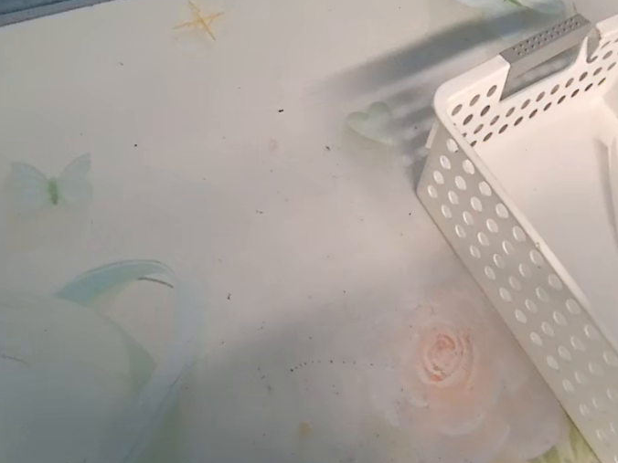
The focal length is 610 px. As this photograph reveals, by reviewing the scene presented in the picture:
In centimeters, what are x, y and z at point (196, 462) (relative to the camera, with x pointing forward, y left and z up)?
(32.2, 5.0, -10.4)

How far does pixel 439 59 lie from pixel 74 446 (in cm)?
32.4

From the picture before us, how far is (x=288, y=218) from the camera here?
38.2 cm

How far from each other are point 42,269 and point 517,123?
1.004 feet

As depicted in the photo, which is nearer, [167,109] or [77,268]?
[77,268]

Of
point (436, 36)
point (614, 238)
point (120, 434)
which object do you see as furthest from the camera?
point (436, 36)

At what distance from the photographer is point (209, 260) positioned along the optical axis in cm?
36.6

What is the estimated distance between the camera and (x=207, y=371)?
1.115ft

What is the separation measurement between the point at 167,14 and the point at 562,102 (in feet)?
0.943

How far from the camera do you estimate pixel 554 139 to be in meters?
0.430

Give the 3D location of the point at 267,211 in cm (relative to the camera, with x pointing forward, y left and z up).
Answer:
(38.2, 2.1, 1.2)

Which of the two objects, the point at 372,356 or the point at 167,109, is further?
the point at 167,109

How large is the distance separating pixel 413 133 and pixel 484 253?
0.342 ft

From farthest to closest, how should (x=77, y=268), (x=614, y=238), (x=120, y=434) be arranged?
1. (x=614, y=238)
2. (x=77, y=268)
3. (x=120, y=434)

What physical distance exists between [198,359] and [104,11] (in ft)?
0.757

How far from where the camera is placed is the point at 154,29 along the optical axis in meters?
0.430

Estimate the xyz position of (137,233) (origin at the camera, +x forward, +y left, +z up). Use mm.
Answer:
(369, 91, 0)

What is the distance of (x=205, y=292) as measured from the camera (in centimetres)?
35.7

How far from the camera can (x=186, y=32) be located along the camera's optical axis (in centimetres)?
43.2

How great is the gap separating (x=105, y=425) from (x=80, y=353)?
1.44 inches

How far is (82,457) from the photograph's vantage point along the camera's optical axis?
0.319 metres

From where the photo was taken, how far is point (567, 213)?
404 mm
